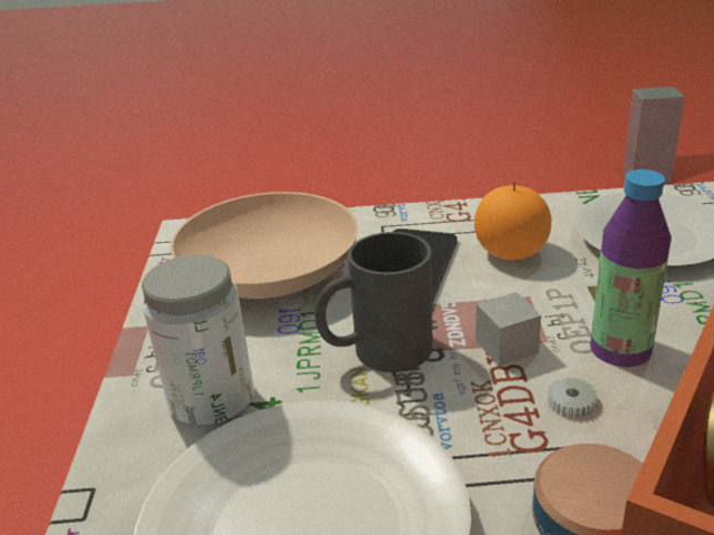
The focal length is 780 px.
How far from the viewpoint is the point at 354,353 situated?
0.72m

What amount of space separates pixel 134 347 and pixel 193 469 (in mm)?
203

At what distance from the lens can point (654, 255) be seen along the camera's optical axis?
2.028ft

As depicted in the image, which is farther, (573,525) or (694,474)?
(694,474)

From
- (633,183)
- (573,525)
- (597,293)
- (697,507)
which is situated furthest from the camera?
(597,293)

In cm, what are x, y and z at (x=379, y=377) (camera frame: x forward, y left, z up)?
(69.0, -2.0, -9.7)

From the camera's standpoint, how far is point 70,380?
1.70 m

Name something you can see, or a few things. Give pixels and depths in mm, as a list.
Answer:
- cube (508, 328): 672 mm
- can (582, 489): 520 mm
- bottle (632, 273): 628 mm

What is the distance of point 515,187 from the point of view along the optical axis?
32.32 inches

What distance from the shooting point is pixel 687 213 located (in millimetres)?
884

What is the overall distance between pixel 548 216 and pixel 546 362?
0.18 meters

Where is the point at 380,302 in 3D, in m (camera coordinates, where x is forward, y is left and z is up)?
(0.656, -0.020, -0.030)

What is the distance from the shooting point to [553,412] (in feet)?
2.08

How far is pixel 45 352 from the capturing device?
70.68 inches

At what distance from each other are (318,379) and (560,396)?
0.21m

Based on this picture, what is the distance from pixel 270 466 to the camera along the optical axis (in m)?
0.60

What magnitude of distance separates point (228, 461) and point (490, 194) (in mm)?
399

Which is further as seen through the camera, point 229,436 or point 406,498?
point 229,436
